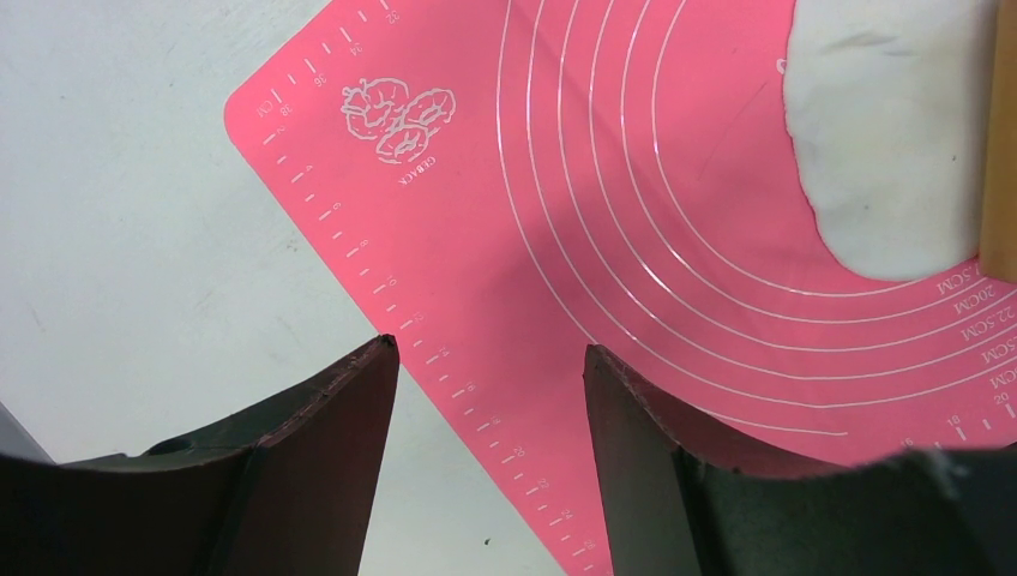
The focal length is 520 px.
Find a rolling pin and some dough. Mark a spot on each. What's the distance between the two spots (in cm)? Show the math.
Rolling pin: at (997, 249), depth ≈ 17.6 cm
Dough: at (888, 75), depth ≈ 18.3 cm
Gap across the image ≈ 7.0 cm
Depth gap = 18.3 − 17.6 = 0.7 cm
Distance = √(gap across the image² + depth gap²) = √(7.0² + 0.7²) = 7.0 cm
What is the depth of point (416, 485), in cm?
24.9
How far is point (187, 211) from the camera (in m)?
0.230
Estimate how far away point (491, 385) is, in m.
0.232
